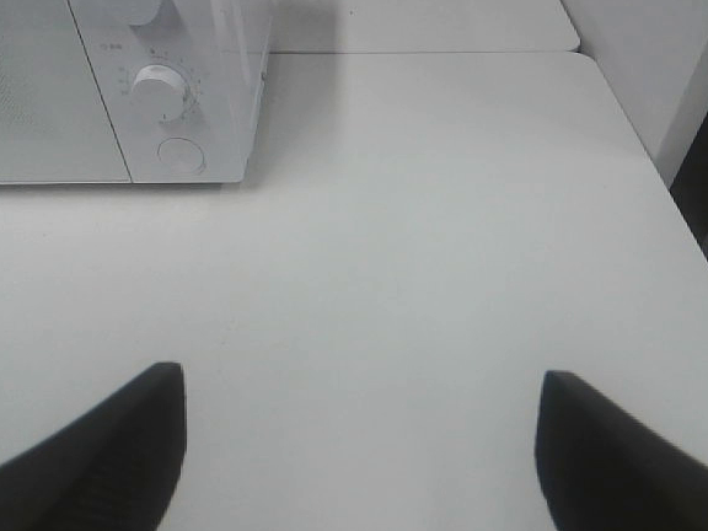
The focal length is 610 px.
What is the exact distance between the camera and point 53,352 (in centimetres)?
42.0

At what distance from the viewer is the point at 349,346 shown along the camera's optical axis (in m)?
0.41

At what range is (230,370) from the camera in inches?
15.85

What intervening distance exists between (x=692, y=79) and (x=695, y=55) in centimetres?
1.8

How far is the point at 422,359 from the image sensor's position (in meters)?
0.40

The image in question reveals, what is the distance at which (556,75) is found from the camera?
61.8cm

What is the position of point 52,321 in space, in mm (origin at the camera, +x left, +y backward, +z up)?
(209, -437, -39)

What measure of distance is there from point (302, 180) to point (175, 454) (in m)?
0.44

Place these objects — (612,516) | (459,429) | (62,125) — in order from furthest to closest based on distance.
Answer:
(62,125) → (459,429) → (612,516)

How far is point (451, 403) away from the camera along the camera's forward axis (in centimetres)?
37.9

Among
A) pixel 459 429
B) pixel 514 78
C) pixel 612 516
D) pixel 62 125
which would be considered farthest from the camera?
pixel 514 78

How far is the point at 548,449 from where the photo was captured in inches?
4.66

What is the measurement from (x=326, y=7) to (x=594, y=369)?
0.54 meters

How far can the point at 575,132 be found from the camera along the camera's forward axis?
0.56 meters

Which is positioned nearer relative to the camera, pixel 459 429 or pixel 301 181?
pixel 459 429

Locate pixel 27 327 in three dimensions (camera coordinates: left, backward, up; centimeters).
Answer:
(22.5, -43.5, -4.3)

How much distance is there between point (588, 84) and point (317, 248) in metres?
0.34

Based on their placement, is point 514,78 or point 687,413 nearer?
point 687,413

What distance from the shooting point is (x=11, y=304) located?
449 millimetres

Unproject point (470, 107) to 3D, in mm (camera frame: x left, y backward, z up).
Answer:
(-112, -587, 152)

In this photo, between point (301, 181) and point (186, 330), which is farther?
point (301, 181)

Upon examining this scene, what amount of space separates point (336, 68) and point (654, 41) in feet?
0.99

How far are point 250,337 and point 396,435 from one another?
0.395 ft
